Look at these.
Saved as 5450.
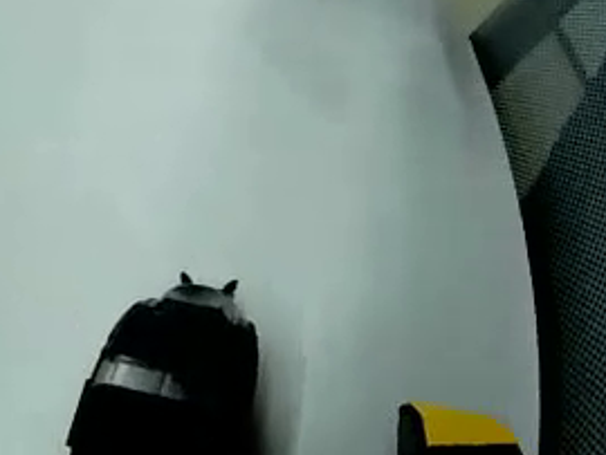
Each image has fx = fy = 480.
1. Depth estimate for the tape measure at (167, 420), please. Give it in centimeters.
roughly 10.3 cm
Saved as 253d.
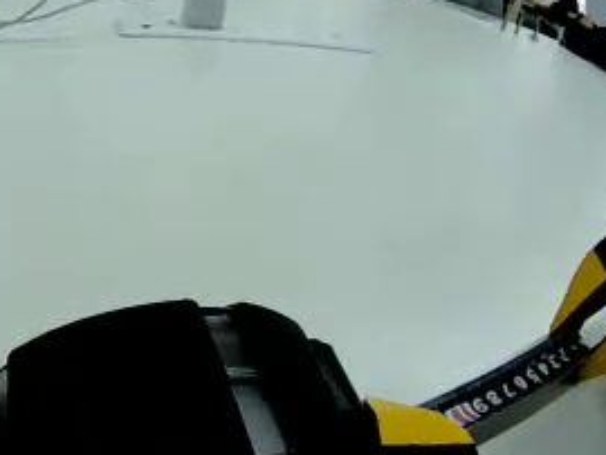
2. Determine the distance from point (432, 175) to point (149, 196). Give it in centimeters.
roughly 20.4 cm
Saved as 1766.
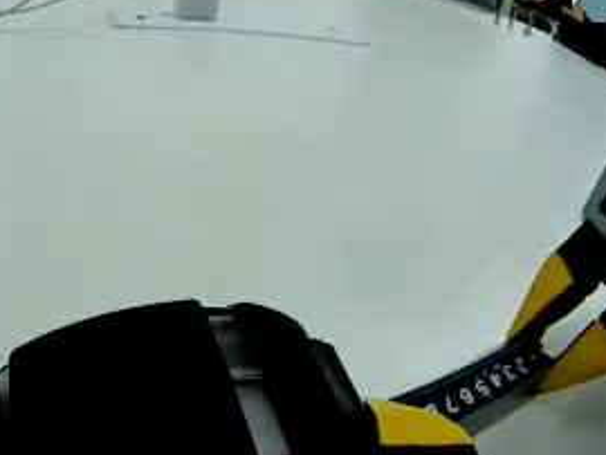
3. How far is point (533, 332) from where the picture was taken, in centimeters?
roughly 21.0 cm
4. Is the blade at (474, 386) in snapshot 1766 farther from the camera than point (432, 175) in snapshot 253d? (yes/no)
no
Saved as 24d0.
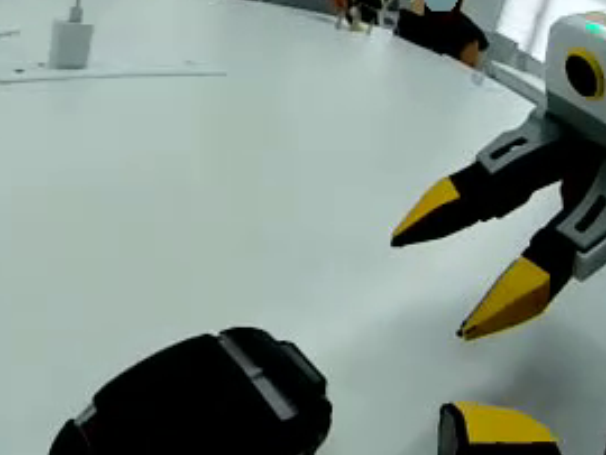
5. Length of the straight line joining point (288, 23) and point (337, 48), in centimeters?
roughly 17.8 cm
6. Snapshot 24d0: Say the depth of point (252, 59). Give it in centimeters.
roughly 72.4 cm
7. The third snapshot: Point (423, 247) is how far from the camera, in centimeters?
roughly 26.6 cm
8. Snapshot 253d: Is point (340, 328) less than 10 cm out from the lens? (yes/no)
no
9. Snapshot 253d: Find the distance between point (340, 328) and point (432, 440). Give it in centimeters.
roughly 11.1 cm
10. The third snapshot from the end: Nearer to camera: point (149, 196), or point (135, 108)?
point (149, 196)
